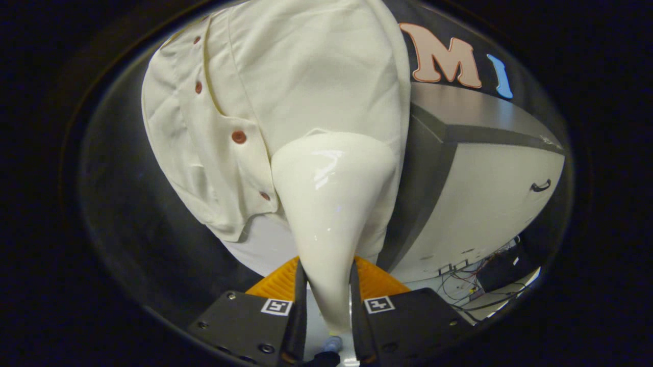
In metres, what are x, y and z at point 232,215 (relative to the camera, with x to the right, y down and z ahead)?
(-0.143, 0.048, 0.205)

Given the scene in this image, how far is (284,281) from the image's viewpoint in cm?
9.1

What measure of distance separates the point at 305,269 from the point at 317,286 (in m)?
0.018

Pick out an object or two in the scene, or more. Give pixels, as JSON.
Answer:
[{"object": "cream-white garment steamer", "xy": [334, 204]}, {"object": "dark handle", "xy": [541, 189]}, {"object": "white cabinet", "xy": [490, 204]}, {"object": "cream shirt", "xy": [285, 81]}]

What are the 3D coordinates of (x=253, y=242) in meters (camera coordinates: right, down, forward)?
(-0.135, 0.109, 0.246)

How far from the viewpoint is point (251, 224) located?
221 mm

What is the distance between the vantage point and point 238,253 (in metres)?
0.278

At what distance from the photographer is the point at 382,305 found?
5.4cm

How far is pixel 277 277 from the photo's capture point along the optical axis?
94 millimetres

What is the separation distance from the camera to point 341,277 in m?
0.102

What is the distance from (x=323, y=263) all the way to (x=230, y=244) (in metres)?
0.264

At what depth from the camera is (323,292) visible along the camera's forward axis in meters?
0.100

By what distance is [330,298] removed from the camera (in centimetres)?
9.8
